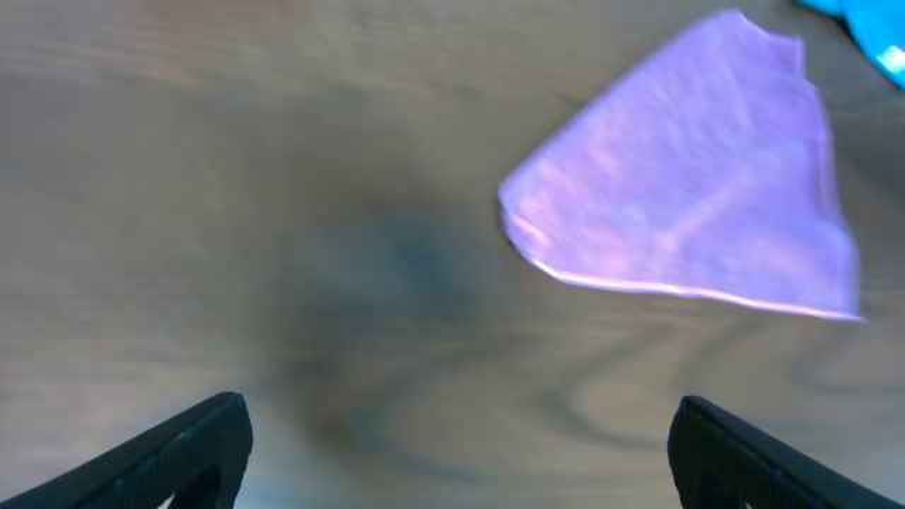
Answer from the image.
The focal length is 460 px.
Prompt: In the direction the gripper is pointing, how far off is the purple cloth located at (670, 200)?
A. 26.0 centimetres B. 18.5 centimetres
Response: A

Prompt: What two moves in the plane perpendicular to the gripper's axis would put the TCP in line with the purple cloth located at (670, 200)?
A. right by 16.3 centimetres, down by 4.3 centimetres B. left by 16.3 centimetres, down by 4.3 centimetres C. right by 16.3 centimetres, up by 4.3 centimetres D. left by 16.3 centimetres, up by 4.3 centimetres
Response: A

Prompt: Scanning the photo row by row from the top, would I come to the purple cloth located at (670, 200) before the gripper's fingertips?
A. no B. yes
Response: B

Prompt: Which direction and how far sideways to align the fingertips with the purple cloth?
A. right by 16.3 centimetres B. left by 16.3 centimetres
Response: A

